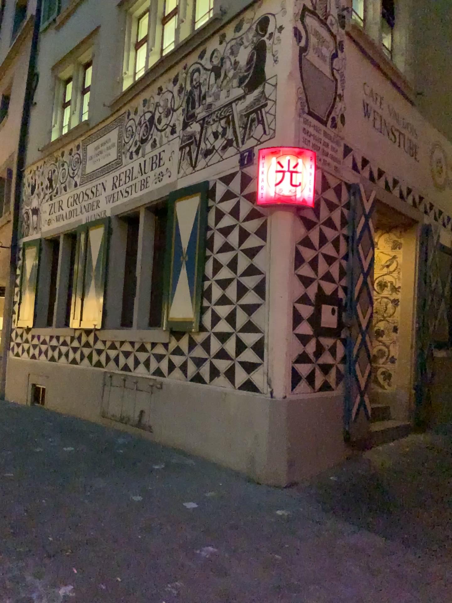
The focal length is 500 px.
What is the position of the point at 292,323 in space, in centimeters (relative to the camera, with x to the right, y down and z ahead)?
(60, 25, 447)

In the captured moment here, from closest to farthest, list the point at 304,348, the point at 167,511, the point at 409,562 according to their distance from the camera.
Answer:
the point at 409,562
the point at 167,511
the point at 304,348

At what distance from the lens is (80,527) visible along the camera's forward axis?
10.3 feet

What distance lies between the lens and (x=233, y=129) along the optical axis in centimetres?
495

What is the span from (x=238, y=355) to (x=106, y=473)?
5.02 ft

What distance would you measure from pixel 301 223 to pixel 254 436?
1946mm

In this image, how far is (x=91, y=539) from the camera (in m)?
2.97

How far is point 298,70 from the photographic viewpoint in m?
4.66

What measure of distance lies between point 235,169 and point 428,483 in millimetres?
3358

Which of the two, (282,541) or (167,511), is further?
(167,511)

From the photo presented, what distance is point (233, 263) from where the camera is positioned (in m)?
4.81

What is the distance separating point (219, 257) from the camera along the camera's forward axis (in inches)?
194

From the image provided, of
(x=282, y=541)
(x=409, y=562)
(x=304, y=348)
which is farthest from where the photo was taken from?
(x=304, y=348)

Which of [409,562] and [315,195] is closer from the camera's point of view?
[409,562]

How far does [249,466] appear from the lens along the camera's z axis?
172 inches

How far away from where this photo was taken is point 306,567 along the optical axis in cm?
276

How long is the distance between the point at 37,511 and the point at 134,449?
5.47 ft

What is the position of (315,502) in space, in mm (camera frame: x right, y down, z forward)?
(693, 1584, 3828)

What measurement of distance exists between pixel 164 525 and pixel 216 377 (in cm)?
178

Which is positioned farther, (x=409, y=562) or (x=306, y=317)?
(x=306, y=317)

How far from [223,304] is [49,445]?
2.24 m

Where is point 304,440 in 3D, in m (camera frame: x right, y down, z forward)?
(0.70, 1.30, 4.47)

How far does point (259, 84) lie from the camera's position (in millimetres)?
4684
